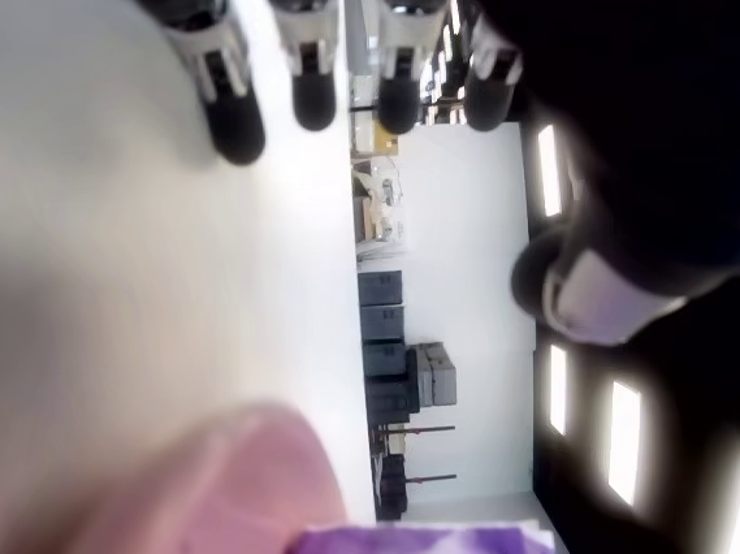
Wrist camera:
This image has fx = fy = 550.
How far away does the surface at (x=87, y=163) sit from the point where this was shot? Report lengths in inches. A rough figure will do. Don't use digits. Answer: Three inches.
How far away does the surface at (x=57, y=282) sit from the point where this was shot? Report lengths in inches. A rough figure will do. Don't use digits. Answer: Three inches.
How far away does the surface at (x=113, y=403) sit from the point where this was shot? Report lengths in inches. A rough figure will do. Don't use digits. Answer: Three inches.
